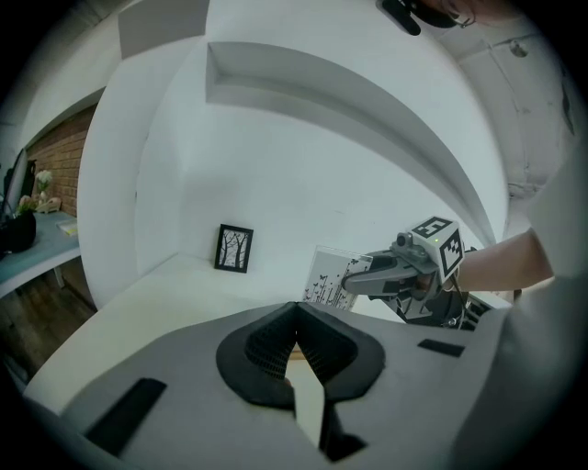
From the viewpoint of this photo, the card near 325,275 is 18.4 cm away.
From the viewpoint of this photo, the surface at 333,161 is 46.0 cm away.
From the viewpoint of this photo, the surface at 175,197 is 36.0 cm away.
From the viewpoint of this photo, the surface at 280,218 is 47.2 cm away.
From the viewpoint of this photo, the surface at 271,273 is 50.7 cm away.
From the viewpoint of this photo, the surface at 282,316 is 9.2 cm away.
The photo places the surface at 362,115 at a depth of 43.1 cm.
